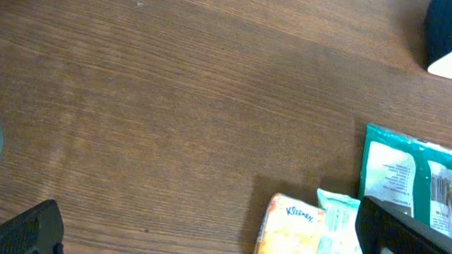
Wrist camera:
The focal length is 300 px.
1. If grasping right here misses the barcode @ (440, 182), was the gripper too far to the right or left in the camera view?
left
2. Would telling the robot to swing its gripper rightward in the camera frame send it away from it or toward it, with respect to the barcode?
toward it
